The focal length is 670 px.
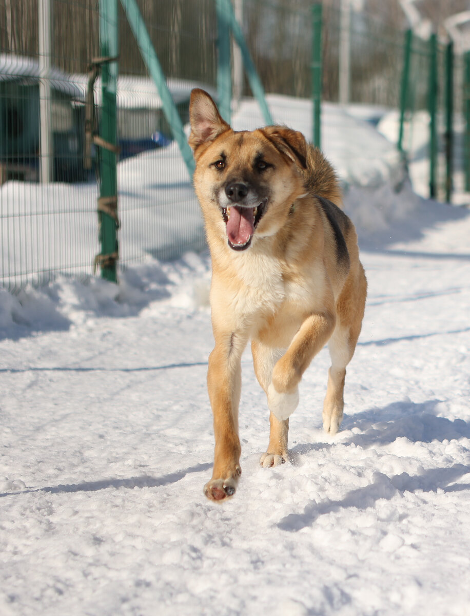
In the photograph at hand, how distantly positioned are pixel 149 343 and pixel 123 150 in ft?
8.53

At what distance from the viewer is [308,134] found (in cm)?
1026

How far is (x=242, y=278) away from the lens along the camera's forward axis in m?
3.02

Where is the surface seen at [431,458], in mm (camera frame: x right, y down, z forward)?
(891, 682, 3037)

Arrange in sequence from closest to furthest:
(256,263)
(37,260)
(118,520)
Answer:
1. (118,520)
2. (256,263)
3. (37,260)

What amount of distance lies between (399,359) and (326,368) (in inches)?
21.0

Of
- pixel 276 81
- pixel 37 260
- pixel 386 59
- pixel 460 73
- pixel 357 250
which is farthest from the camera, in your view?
pixel 460 73

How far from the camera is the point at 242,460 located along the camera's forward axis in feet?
10.5

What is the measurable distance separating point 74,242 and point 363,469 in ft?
13.2

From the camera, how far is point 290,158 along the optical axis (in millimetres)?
3203

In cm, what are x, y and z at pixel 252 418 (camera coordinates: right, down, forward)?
(10, 64, 388)

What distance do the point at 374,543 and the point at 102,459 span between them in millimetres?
1496

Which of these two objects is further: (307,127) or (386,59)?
(386,59)

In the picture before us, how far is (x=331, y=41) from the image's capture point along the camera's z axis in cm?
1101

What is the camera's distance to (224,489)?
2.47m

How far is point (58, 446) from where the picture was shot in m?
3.40

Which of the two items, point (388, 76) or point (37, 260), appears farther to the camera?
point (388, 76)

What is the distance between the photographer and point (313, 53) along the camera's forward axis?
32.4 ft

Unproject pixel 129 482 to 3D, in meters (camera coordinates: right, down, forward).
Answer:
(-0.47, 0.78, 2.99)

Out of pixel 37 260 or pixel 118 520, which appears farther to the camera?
pixel 37 260

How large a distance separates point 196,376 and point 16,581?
2511 millimetres

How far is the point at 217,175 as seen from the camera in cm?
319

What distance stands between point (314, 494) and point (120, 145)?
15.0 ft
